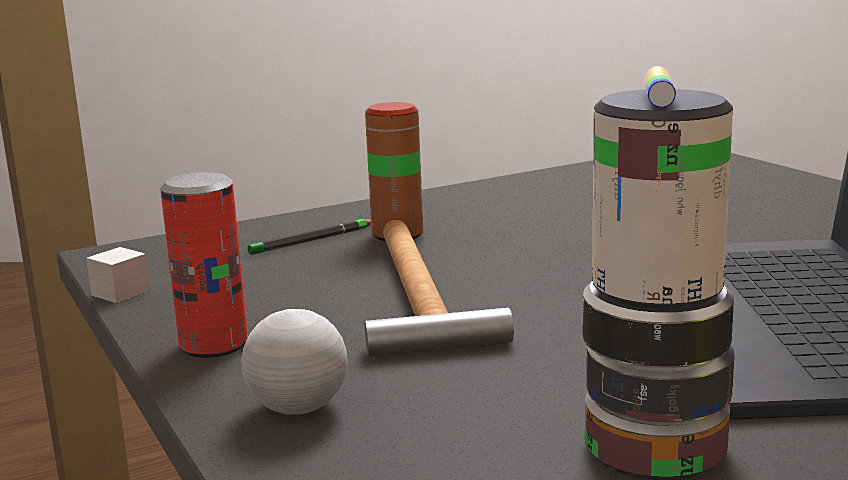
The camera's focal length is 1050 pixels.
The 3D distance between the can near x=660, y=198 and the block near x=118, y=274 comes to 21.1 inches.
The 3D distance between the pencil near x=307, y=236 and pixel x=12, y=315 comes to 107.2 inches.
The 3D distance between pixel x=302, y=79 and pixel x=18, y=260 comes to 53.8 inches.
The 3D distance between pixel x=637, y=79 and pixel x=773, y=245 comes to 99.1 inches.
